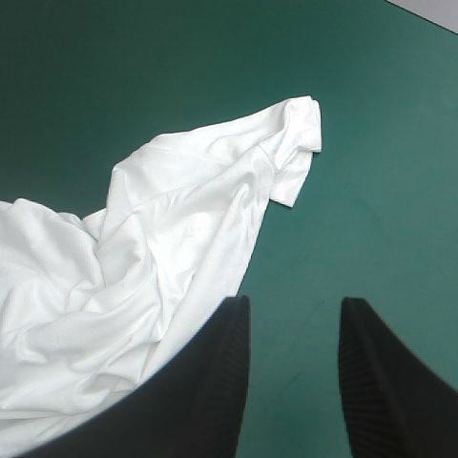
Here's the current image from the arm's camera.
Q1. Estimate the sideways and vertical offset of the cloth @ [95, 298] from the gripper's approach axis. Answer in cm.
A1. 15.5 left; 12.8 down

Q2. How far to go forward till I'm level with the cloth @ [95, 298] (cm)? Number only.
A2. 22.3

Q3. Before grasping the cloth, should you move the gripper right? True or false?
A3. false

